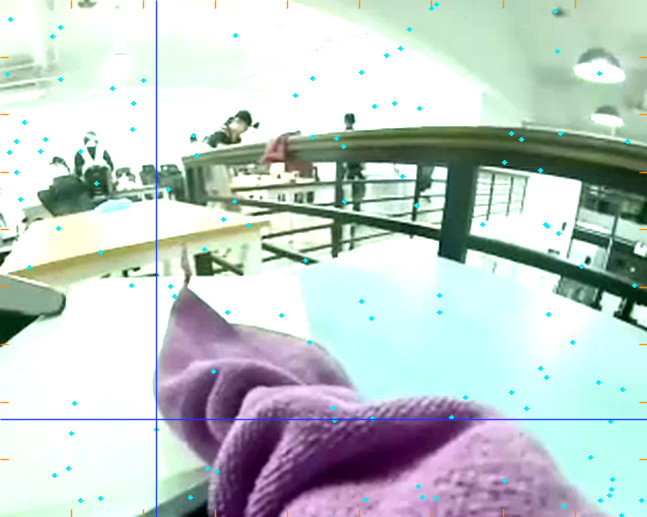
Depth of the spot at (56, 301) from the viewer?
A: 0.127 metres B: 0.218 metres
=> B
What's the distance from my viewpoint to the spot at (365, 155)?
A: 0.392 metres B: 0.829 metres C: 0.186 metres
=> B
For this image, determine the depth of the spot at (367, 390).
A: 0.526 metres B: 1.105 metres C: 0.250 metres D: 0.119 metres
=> C
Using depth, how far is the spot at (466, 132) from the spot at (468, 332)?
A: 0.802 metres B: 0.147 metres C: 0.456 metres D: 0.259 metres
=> C
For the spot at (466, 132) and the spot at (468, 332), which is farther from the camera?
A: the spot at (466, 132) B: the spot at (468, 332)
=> A
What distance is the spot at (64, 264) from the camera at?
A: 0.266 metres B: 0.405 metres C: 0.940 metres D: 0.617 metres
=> D
